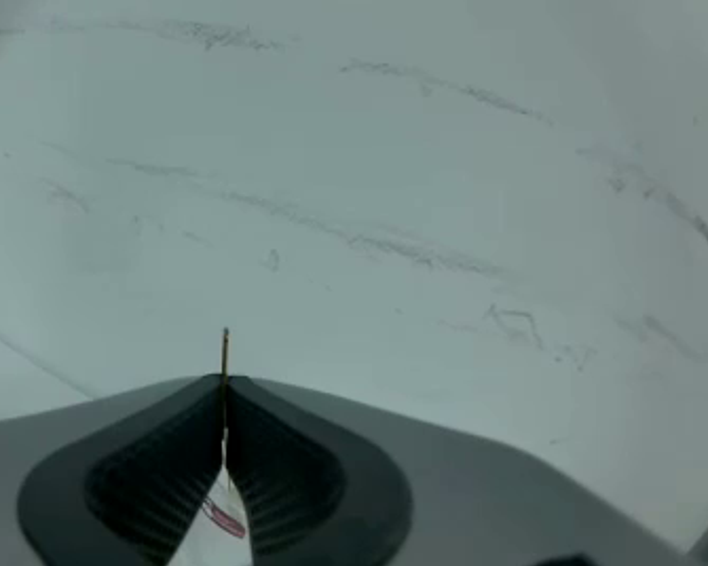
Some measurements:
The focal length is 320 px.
Query: Identify the one closer to the camera: pixel (275,41) or pixel (523,248). Use a full sentence.
Result: Depth-wise, of pixel (275,41) and pixel (523,248), the nearer is pixel (275,41).
Query: how far apart pixel (275,41) and pixel (159,182)
Give it in cm. Use a full sentence.
Result: The direct distance between pixel (275,41) and pixel (159,182) works out to 12.6 centimetres.
Query: How far off is pixel (191,87) from whoever took this picture in cm? Use a full sentence.
Result: Seen from the camera, pixel (191,87) lies at a depth of 16.7 centimetres.
Query: Quick check: how far is pixel (108,47) from pixel (478,224) in cm? Use a full sentence.
Result: The Euclidean distance from pixel (108,47) to pixel (478,224) measures 29.6 centimetres.
Query: Could you estimate how far pixel (159,182) is from the camera in cm? Use a full sentence.
Result: Pixel (159,182) has a depth from the camera of 18.1 centimetres.
Query: What depth does the camera see pixel (478,224) at in cm? Use a full sentence.
Result: In camera coordinates, pixel (478,224) has a depth of 21.4 centimetres.
Query: How far is pixel (449,72) from me, looking through this camera in cm? Use a full sentence.
Result: Pixel (449,72) sits 18.7 centimetres from the camera.
